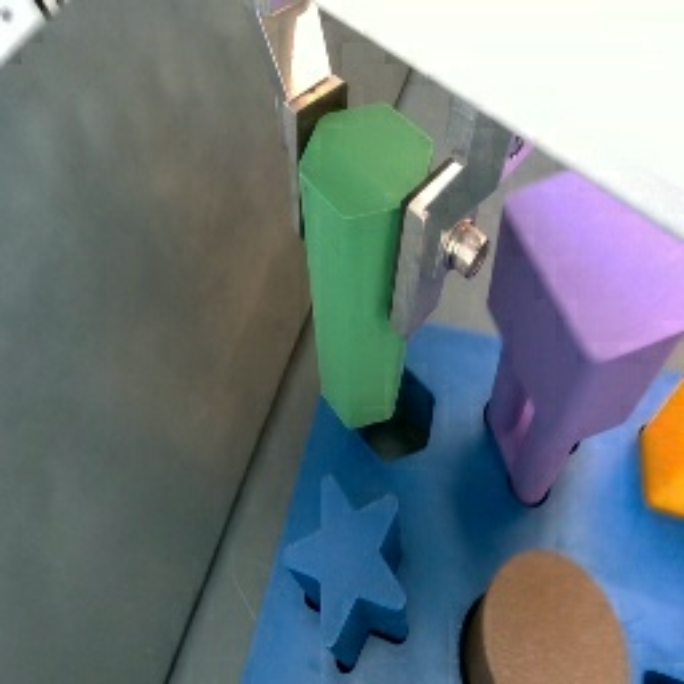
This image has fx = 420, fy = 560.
Question: Say the depth of the spot at (249, 207).
Answer: ~298 mm.

Question: Say the depth of the spot at (289, 268).
Answer: ~312 mm.

Question: Say the depth of the spot at (671, 305).
Answer: ~111 mm.

Question: Say the depth of the spot at (100, 452).
Answer: ~218 mm.

Question: Say the depth of the spot at (247, 410).
Answer: ~275 mm.

Question: Say the depth of the spot at (559, 327).
Answer: ~118 mm.

Question: Tell me the distance between the camera and the spot at (458, 362).
Answer: ~229 mm.

